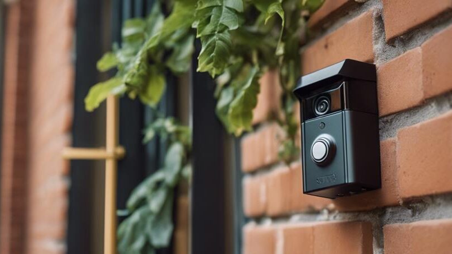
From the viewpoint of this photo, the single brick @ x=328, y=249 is 94.2 centimeters away.
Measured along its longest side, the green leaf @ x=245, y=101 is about 7.7 centimeters.
